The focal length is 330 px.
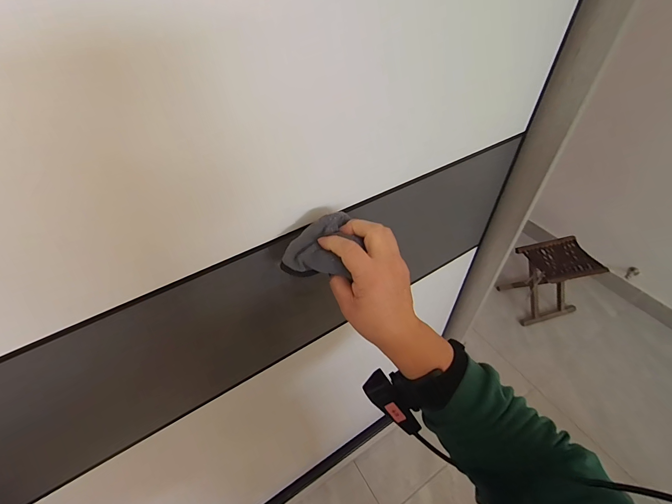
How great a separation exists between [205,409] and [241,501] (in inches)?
11.11

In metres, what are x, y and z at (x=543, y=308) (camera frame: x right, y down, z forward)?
(0.962, 0.263, 1.531)

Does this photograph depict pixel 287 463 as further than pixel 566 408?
No

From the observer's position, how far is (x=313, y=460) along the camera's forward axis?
40.69 inches

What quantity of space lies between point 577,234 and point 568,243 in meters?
0.270

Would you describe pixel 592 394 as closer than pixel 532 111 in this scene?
No

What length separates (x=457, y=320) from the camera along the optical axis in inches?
34.71

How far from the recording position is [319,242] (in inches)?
13.59

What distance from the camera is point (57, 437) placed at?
0.493 m

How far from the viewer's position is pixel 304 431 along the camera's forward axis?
1050mm

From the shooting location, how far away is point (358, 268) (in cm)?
32.0

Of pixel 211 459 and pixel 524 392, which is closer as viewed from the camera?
pixel 211 459

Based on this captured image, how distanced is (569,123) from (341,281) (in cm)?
42.3

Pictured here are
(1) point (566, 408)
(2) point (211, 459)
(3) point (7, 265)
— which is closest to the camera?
(3) point (7, 265)

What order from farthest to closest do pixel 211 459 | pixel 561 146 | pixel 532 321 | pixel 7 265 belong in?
pixel 532 321 > pixel 211 459 > pixel 561 146 > pixel 7 265

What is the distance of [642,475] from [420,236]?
1.173 meters

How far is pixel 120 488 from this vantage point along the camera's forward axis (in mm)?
814

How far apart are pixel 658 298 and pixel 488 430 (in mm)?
1724

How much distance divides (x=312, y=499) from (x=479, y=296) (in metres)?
0.866

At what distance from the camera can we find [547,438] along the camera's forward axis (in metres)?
0.309

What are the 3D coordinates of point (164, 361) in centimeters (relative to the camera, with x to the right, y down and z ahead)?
(-34.2, 21.8, 65.7)

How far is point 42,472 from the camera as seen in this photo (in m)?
0.461

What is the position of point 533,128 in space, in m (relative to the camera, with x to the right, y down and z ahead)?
(0.324, -0.202, 0.542)
